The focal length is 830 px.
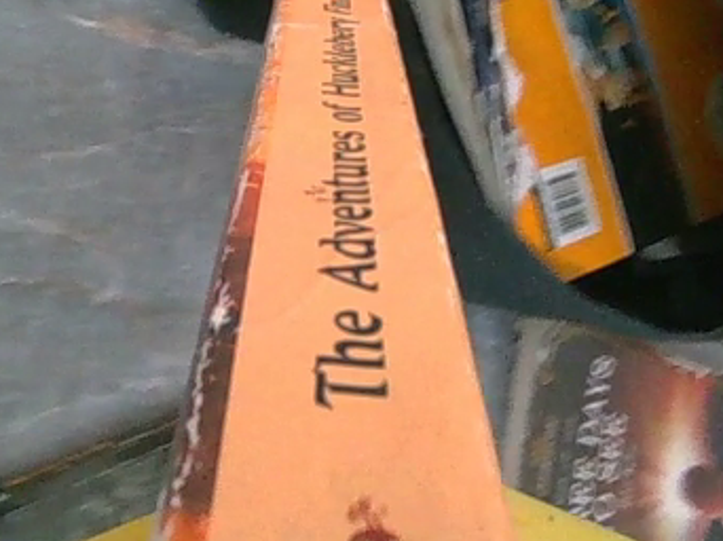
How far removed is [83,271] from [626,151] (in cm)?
24.3

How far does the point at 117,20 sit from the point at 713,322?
0.906 ft

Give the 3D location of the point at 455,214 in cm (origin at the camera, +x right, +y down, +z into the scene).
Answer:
(3.3, -2.0, 30.0)

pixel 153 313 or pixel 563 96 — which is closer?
pixel 153 313

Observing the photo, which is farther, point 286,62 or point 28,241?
point 28,241

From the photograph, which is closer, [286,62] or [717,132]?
[286,62]

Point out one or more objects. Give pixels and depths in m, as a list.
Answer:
- orange paperback (354, 337): 0.069 m

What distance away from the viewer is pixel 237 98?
1.117 ft

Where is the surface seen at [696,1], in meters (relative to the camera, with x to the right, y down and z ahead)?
(0.155, -0.125, 0.384)

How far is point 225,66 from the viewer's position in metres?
0.338

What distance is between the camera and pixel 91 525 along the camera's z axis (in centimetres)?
28.1

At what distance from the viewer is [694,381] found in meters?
0.495

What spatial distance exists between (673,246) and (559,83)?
0.319 ft

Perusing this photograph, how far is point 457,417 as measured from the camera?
2.51 inches

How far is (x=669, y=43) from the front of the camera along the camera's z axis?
385mm

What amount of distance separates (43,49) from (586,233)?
23.8 cm

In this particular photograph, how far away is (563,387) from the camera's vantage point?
1.393ft

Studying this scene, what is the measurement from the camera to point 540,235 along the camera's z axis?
1.189 ft
